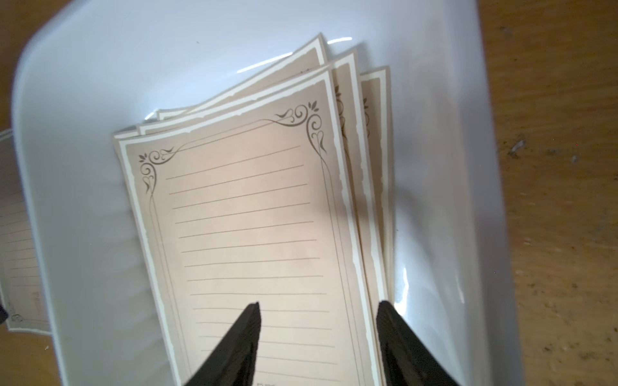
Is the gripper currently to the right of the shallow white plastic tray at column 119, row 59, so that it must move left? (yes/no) Yes.
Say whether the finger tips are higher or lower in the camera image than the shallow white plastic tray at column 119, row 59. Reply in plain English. In the camera image, the finger tips appear lower than the shallow white plastic tray at column 119, row 59.
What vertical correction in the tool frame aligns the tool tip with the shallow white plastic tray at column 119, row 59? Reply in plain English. Shift 9.6 cm up.
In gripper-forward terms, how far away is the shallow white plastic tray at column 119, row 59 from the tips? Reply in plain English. 9.3 cm forward.
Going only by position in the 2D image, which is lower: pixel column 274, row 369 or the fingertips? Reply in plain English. Pixel column 274, row 369 is lower in the 2D image.
